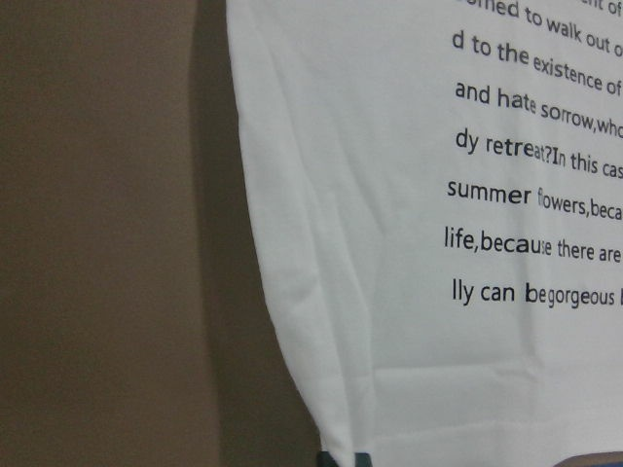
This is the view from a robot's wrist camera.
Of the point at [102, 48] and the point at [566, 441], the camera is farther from the point at [566, 441].
